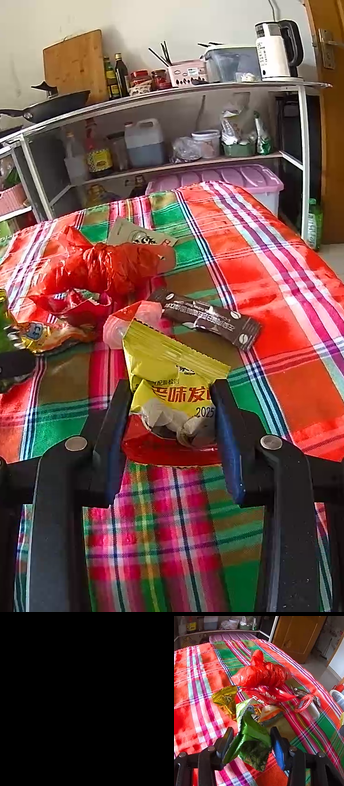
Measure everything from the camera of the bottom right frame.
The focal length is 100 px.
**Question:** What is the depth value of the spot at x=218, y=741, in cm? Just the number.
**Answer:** 8.2

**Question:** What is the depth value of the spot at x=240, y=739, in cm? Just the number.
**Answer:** 8.3

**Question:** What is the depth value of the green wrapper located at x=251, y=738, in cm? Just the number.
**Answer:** 8.5

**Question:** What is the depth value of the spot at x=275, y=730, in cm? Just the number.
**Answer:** 10.5

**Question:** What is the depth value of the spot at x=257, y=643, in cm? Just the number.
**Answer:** 34.3

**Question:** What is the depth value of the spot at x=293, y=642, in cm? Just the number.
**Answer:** 114.8

